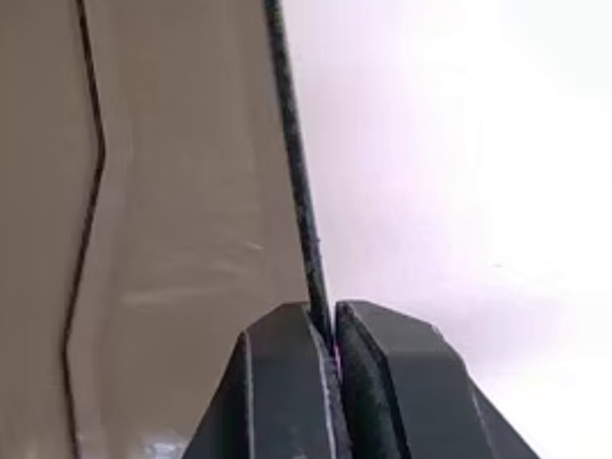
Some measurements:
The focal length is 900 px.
(1) Could you check which is nearer to the camera, the spot at [462, 419] or the spot at [55, 172]?
Solution: spot at [462, 419]
(2) In terms of depth, which comes first from the camera: the spot at [419, 327] or the spot at [90, 240]?
Solution: spot at [419, 327]
(3) Which one is deeper in the image, the spot at [149, 174] or the spot at [469, 419]?
Solution: spot at [149, 174]
(4) Camera-to-spot at [35, 423] range in centimetres?
Solution: 12
(5) what is distance between the spot at [462, 419] and the spot at [149, 174]
Use centimetres.
Solution: 8
(6) Find the distance between the spot at [55, 172] and the spot at [35, 423]. Use centimetres.
Solution: 4
(7) need distance the spot at [469, 419] to the spot at [90, 240]
Use centimetres.
Solution: 7
